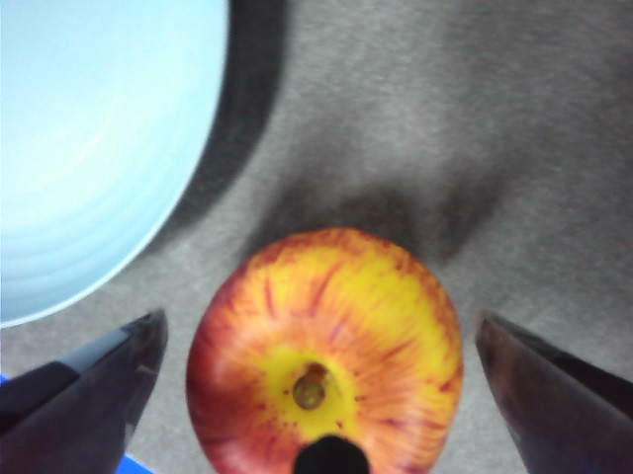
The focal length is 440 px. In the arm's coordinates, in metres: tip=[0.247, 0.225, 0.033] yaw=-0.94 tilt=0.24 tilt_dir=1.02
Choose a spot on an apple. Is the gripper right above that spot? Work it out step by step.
Apple: at (326, 346)
Going straight down, the gripper lands at: (323, 321)
Offset right in the picture ~ 0.004 m
Offset up in the picture ~ 0.008 m (as if seen from straight overhead; perspective puts the point's pixel below the landing spot)
Picture right, in the arm's axes = (cos(yaw), sin(yaw)) = (cos(-0.94), sin(-0.94)) = (0.590, -0.808)
Picture up, in the arm's axes = (-sin(yaw), cos(yaw)) = (0.808, 0.590)
Move = offset right * picture right + offset up * picture up = 0.004 * (0.590, -0.808) + 0.008 * (0.808, 0.590) = (0.009, 0.001) m
New position = tip + move = (0.247, 0.225) + (0.009, 0.001) = (0.256, 0.226) m
Distance to move = sqrt(0.009**2 + 0.001**2) = 0.009 m
Lined up (within 0.02 m)? 0.009 < 0.02, so yes
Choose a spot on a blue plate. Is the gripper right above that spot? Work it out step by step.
Blue plate: at (90, 138)
Going straight down, the gripper lands at: (323, 321)
Offset right in the picture ~ -0.081 m
Offset up in the picture ~ 0.055 m
Picture right, in the arm's axes = (cos(yaw), sin(yaw)) = (cos(-0.94), sin(-0.94)) = (0.590, -0.808)
Picture up, in the arm's axes = (-sin(yaw), cos(yaw)) = (0.808, 0.590)
Move = offset right * picture right + offset up * picture up = -0.081 * (0.590, -0.808) + 0.055 * (0.808, 0.590) = (-0.003, 0.098) m
New position = tip + move = (0.247, 0.225) + (-0.003, 0.098) = (0.244, 0.323) m
Distance to move = sqrt((-0.003)**2 + 0.098**2) = 0.098 m
Lined up (within 0.02 m)? 0.098 >= 0.02, so no
